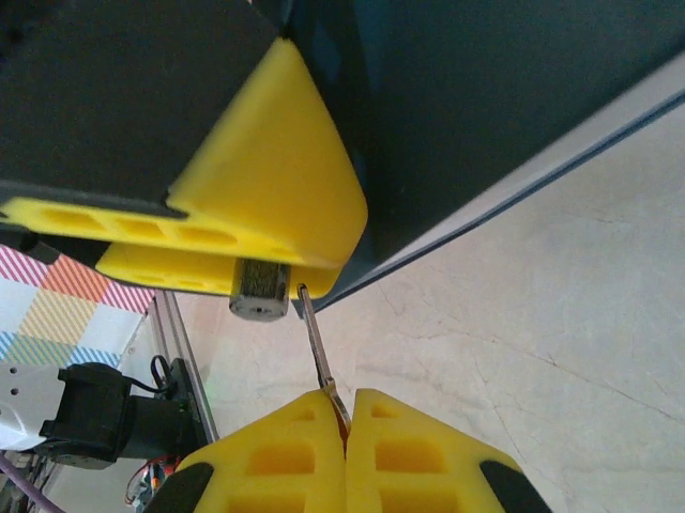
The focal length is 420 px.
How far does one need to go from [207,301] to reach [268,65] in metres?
0.524

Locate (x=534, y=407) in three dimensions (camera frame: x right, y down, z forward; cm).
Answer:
(10.1, 7.7, 21.4)

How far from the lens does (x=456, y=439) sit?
0.069 m

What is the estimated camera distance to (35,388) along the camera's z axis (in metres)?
0.357

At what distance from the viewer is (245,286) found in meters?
0.097

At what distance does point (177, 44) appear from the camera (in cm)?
6.6

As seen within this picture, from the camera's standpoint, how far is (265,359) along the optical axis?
409 mm

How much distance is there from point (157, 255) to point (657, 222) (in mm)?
223

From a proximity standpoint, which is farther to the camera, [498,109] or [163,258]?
[163,258]

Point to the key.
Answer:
(318,353)

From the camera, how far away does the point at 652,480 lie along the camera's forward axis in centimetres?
17.1

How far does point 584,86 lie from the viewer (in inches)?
2.25

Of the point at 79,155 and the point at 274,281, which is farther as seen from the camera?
the point at 274,281

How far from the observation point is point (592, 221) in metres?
0.225

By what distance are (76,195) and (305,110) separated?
0.130ft

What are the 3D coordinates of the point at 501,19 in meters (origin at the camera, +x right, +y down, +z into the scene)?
(0.026, -0.038, 0.066)

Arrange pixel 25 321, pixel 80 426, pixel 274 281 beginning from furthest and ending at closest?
pixel 25 321 → pixel 80 426 → pixel 274 281

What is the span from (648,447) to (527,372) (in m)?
0.059

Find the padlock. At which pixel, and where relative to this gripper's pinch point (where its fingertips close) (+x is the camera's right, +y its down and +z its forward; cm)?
[260,291], offset (-1.9, -2.7, 0.4)
